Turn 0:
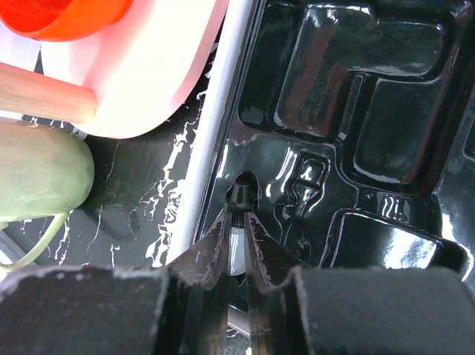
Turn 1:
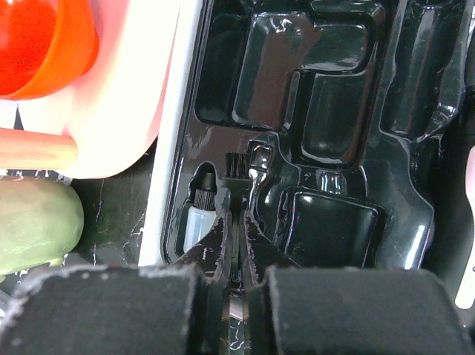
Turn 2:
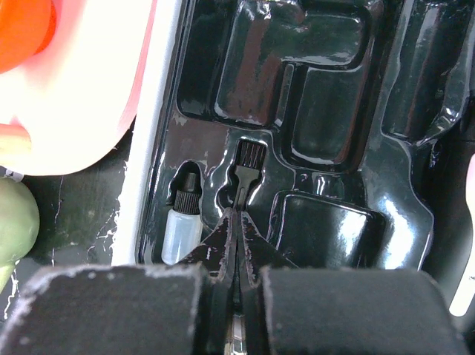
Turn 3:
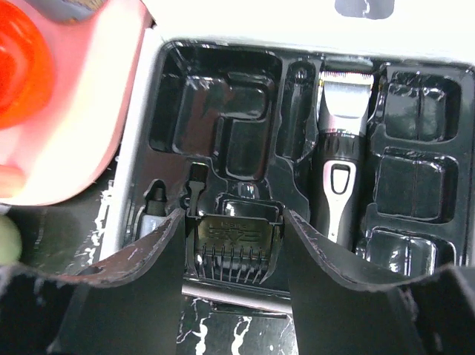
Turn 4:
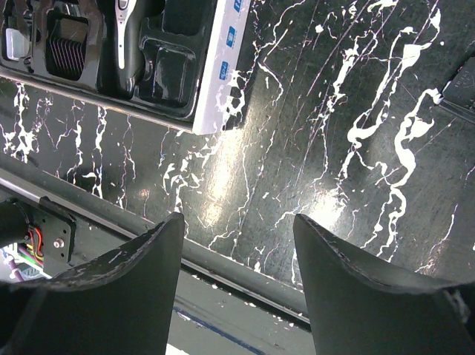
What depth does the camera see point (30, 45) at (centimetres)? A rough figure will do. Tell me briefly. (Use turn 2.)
About 18 cm.
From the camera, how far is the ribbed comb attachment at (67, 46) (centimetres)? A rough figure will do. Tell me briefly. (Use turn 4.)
Its depth is about 29 cm.
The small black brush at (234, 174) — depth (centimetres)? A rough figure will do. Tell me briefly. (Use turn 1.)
Its depth is about 15 cm.
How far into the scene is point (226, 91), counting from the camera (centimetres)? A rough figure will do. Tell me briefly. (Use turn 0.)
About 16 cm from the camera.
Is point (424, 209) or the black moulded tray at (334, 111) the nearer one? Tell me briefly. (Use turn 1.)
point (424, 209)
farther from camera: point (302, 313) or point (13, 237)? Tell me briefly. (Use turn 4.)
Point (13, 237), I'd say.
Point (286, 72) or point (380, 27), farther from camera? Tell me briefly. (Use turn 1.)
Point (286, 72) is more distant.
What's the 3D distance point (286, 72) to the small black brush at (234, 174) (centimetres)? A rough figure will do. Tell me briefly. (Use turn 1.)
I get 9 cm.
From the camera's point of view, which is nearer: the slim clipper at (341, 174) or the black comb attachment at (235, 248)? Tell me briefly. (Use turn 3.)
Going with the black comb attachment.
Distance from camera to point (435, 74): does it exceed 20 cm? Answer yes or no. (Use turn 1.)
No.
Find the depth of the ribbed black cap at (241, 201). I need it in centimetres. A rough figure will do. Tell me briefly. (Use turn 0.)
I'd say 15 cm.
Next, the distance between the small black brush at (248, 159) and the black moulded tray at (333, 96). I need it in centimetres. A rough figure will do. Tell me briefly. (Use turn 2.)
~7 cm
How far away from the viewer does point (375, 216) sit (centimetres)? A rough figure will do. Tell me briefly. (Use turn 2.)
14 cm.
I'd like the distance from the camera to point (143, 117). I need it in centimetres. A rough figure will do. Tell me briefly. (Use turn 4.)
Approximately 27 cm.
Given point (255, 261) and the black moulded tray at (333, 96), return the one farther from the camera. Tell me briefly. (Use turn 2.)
Probably the black moulded tray at (333, 96).
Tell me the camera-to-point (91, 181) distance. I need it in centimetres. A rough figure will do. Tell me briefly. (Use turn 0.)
I'd estimate 28 cm.
